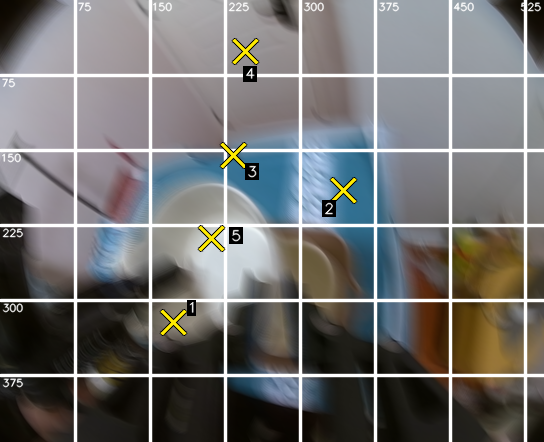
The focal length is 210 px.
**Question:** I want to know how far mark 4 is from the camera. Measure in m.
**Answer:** 0.891

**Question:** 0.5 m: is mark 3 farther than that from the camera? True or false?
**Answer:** False.

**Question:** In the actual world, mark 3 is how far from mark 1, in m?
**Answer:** 0.341

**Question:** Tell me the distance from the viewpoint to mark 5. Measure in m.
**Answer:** 0.166

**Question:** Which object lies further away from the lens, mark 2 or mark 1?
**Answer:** mark 2

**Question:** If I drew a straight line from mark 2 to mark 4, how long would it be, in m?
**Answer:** 1.196

